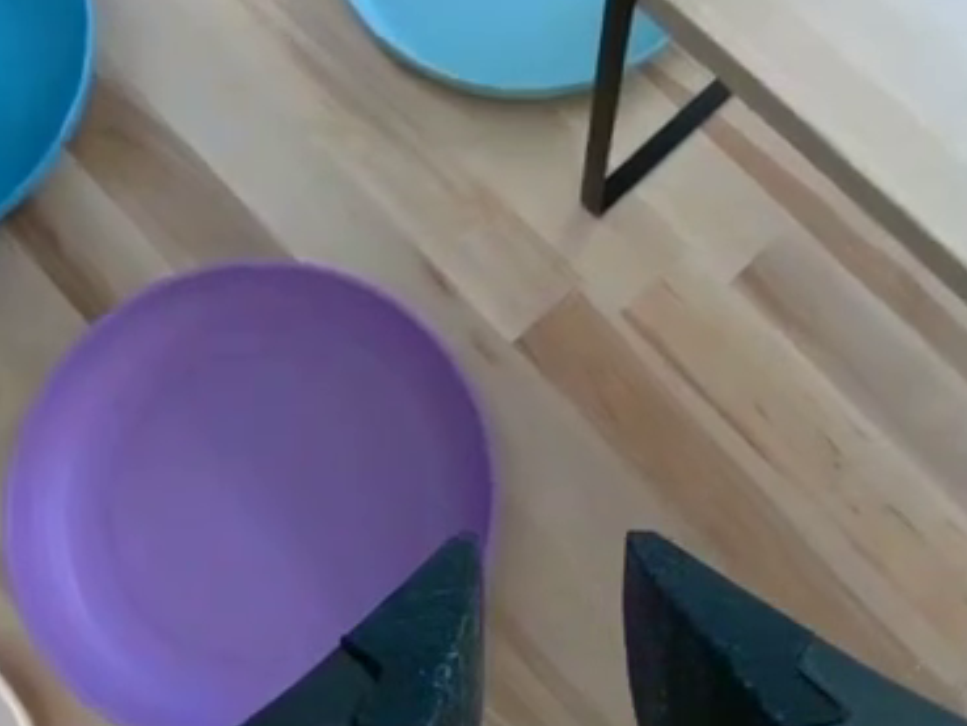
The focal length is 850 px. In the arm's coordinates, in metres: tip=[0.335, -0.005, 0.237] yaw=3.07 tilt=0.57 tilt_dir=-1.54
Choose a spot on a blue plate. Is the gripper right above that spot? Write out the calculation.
Blue plate: at (486, 17)
Where the gripper would land: (538, 597)
Offset right in the image: about -0.022 m
Offset up in the image: about 0.269 m
Image right, in the arm's axes = (cos(yaw), sin(yaw)) = (cos(3.07), sin(3.07)) = (-0.997, 0.072)
Image up, in the arm's axes = (-sin(yaw), cos(yaw)) = (-0.072, -0.997)
Move = offset right * image right + offset up * image up = -0.022 * (-0.997, 0.072) + 0.269 * (-0.072, -0.997) = (0.003, -0.270) m
Goal = tip + move = (0.335, -0.005) + (0.003, -0.270) = (0.338, -0.275) m
Distance to move = sqrt(0.003^2 + (-0.270)^2) = 0.270 m
Lined up (within 0.02 m)? 0.270 >= 0.02, so no
